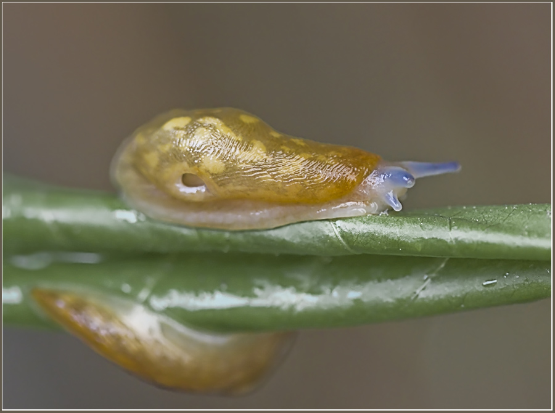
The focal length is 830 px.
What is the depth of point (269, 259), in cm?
5.7
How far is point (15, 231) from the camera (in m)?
0.062
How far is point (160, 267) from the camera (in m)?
0.059
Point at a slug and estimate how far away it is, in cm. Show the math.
Location: (251, 174)
Edges: (113, 164), (459, 169)
Span in pixels = √((459 - 113)² + (169 - 164)²) = 346 px
Actual span ≈ 2.4 cm
Distance = focal length × actual span / span in pixels = 830 × 2.4 / 346 = 5.8 cm
